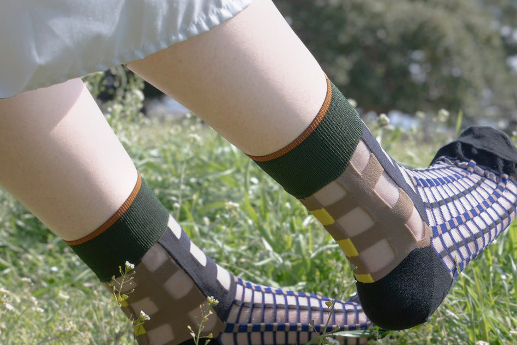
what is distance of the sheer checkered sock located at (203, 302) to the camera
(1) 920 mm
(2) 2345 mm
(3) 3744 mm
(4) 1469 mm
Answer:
1
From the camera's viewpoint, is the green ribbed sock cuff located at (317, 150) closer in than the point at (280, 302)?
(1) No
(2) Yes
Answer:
2
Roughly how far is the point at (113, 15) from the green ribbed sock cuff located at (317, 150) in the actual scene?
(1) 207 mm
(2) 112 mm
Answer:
1
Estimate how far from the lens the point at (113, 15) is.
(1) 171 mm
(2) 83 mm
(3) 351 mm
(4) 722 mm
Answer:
4
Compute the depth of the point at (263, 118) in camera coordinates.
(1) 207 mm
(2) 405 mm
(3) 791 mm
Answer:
3
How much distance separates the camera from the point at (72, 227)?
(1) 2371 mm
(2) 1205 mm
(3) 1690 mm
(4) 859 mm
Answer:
4
